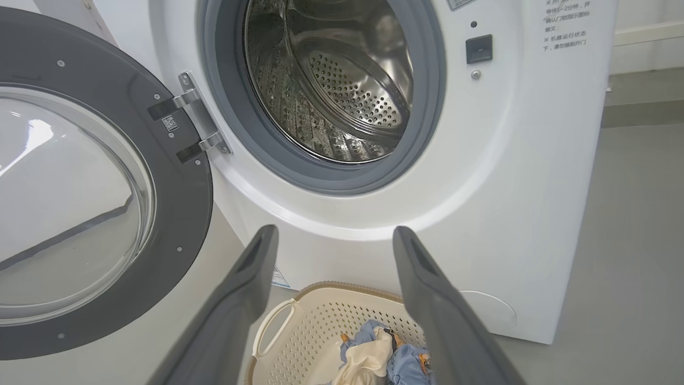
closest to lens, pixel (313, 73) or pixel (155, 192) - Pixel (155, 192)
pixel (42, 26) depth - 0.291 m
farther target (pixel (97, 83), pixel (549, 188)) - Pixel (97, 83)
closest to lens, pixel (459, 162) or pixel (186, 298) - Pixel (459, 162)
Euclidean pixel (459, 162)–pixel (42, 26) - 0.497 m
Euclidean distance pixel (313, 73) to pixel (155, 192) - 0.402 m
